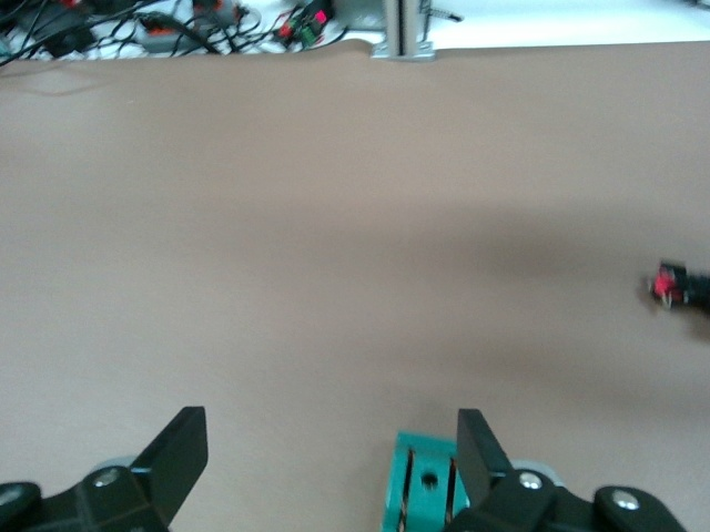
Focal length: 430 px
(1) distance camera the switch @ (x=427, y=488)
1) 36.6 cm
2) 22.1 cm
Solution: 2) 22.1 cm
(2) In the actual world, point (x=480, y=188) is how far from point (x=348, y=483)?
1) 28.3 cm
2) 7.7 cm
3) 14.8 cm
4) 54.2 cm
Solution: 1) 28.3 cm
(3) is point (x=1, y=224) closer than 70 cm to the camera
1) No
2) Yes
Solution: 2) Yes
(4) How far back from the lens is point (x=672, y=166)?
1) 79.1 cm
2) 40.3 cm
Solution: 2) 40.3 cm
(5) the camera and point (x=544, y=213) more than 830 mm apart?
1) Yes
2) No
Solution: 2) No
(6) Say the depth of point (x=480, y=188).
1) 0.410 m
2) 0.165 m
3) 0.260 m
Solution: 1) 0.410 m
